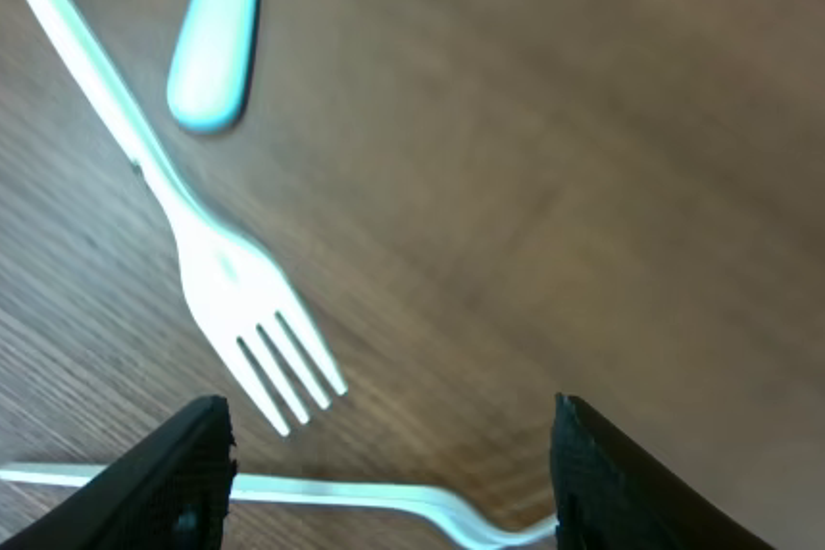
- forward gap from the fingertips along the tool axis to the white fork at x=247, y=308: 74 millimeters.
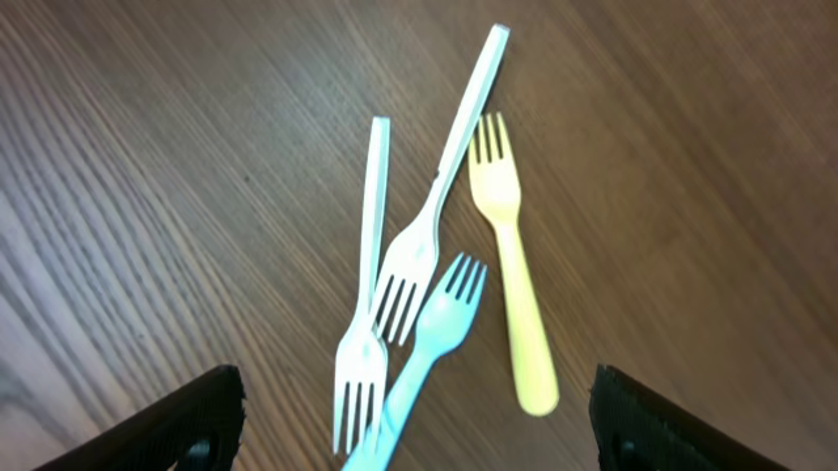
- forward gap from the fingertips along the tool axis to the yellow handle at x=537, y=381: 98 millimeters.
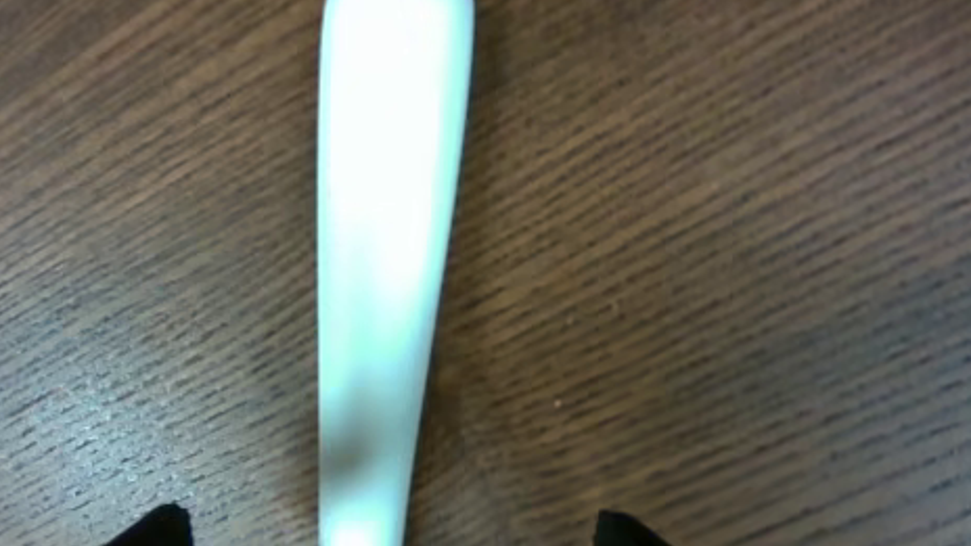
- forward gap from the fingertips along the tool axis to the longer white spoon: 23 millimeters.
